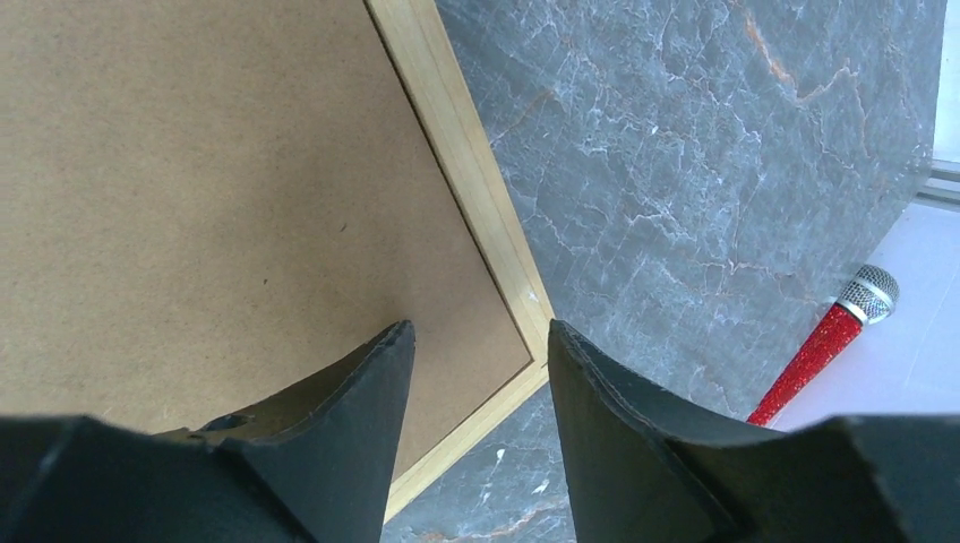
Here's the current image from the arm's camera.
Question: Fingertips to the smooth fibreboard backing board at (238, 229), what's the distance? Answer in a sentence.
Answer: Measured from the fingertips, the smooth fibreboard backing board is 71 mm away.

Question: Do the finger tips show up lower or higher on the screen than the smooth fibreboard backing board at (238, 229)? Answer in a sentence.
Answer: In the image, the finger tips appear lower than the smooth fibreboard backing board at (238, 229).

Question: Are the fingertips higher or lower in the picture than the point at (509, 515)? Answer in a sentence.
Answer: The fingertips are higher in the picture.

